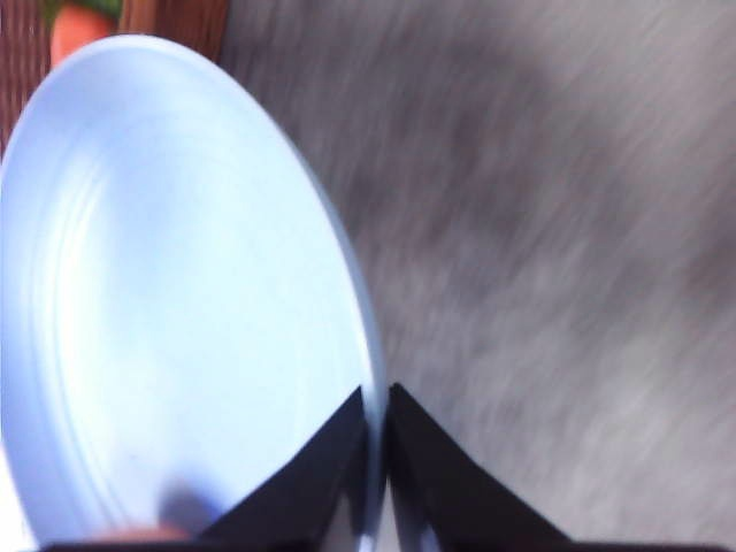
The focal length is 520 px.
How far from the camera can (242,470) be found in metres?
0.158

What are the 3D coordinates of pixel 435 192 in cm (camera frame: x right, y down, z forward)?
(2.2, -3.2, 20.1)

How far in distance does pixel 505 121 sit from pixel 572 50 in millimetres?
30

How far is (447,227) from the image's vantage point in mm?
197

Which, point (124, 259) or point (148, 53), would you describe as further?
point (124, 259)

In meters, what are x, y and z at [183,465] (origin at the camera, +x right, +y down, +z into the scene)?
(-0.065, 0.064, 0.176)

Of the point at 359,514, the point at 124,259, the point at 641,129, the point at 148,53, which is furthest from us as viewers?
the point at 124,259

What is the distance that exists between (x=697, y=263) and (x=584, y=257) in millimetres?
31

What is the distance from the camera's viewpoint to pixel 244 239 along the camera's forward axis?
0.150m

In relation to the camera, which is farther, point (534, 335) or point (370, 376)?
point (534, 335)

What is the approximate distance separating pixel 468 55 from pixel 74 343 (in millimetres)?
188

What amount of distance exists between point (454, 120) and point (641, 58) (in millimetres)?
63

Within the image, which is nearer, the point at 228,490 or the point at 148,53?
the point at 148,53

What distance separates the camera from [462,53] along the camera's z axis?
0.193 metres

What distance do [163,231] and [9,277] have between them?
0.259 feet

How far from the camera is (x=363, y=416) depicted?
0.342ft

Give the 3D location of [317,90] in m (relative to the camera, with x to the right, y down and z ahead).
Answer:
(-0.027, -0.083, 0.235)

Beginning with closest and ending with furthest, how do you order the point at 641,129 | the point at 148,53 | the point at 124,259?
the point at 148,53, the point at 641,129, the point at 124,259

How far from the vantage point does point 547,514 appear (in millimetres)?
177

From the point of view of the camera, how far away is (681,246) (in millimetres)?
153

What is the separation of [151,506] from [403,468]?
133mm

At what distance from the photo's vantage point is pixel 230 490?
0.161 metres

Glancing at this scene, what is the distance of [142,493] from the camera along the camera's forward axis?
7.35 inches
